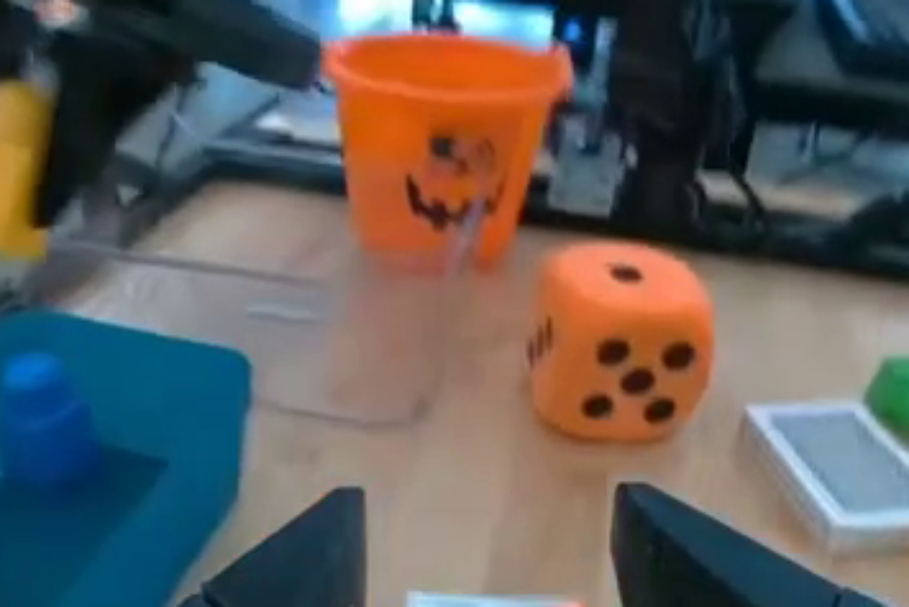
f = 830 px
- Work out the camera-relative left/right, up/down and forward/back move that takes the orange dotted die at pixel (620, 347) to the spot where the small blue plastic brick at pixel (47, 423) is. (Unit: centimeters) Round it. Positive means right and up and forward.
= (-26, -3, -4)
- I'm curious, is the small blue plastic brick at pixel (47, 423) wider than 2.6 centimeters?
= Yes.
